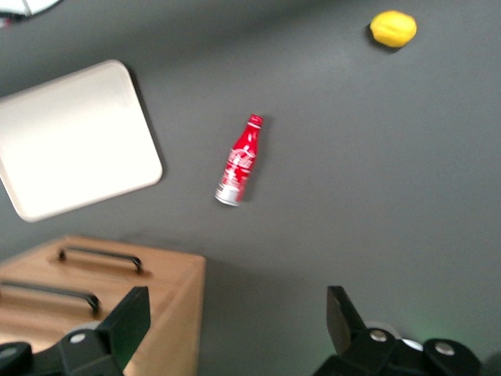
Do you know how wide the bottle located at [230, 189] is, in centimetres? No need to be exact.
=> 5 cm.
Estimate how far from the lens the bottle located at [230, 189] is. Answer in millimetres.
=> 608 mm.
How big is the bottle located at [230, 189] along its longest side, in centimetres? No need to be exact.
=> 18 cm.
